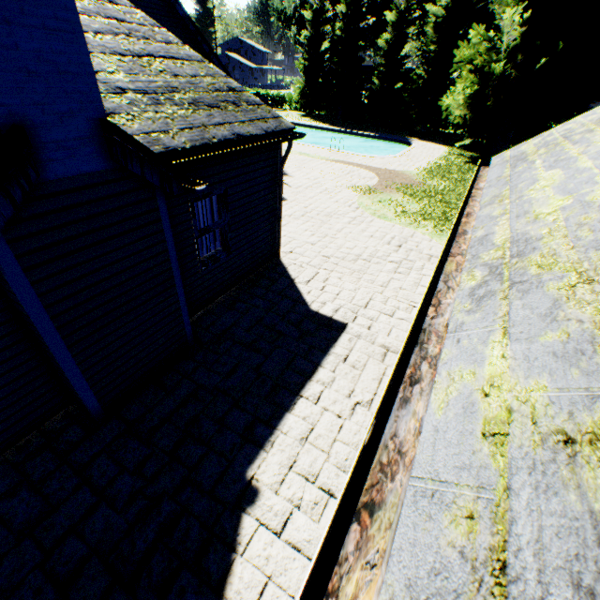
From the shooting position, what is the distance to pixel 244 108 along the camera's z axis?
6.22 meters

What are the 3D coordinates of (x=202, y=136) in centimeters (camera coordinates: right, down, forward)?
(-167, -278, 511)

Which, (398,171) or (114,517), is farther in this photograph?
(398,171)

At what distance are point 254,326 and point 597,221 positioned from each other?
18.6 feet

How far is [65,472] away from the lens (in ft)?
13.4

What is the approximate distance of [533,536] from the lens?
2.48 ft

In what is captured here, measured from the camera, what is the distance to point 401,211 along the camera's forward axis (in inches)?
512

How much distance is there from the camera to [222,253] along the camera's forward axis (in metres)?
6.98

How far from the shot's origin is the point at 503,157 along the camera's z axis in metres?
5.30

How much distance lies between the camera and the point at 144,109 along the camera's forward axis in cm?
457

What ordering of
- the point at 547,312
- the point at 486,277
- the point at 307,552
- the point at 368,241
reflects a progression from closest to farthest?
1. the point at 547,312
2. the point at 486,277
3. the point at 307,552
4. the point at 368,241

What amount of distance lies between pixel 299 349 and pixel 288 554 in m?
3.32

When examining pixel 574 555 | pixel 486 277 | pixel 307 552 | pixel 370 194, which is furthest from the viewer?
pixel 370 194

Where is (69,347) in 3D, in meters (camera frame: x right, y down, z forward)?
(-3.00, 0.62, 3.91)

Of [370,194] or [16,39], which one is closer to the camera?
[16,39]

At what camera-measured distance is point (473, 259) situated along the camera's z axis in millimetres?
2334

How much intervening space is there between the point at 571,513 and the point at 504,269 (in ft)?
5.11

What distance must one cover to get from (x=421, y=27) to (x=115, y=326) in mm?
68172

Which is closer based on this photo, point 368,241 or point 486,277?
point 486,277

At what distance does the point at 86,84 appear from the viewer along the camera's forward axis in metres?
3.09

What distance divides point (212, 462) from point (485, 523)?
429cm

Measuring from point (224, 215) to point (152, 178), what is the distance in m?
2.60

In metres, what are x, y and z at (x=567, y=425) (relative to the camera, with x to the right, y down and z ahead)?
(0.84, 0.39, 0.94)
